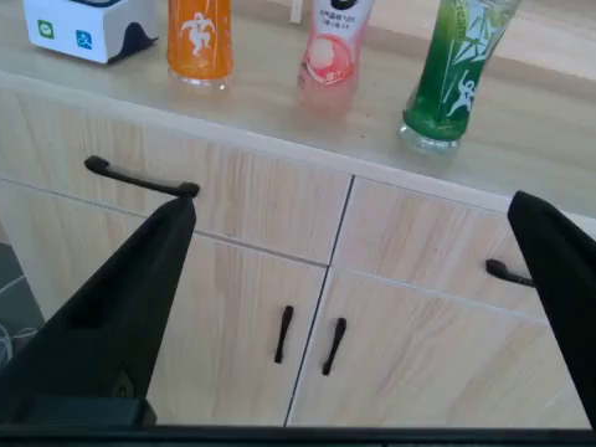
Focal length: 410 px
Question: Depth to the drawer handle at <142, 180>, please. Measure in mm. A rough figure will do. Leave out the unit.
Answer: 472

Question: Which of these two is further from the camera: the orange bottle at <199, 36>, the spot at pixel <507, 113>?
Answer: spot at pixel <507, 113>

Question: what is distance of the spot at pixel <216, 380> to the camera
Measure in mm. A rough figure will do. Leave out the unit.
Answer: 809

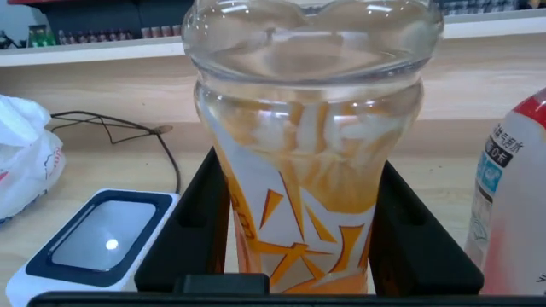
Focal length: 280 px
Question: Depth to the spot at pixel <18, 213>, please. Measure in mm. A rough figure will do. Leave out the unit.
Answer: 371

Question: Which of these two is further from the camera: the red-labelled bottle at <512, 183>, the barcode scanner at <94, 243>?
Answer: barcode scanner

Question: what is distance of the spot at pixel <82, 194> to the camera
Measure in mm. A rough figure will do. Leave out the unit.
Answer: 403

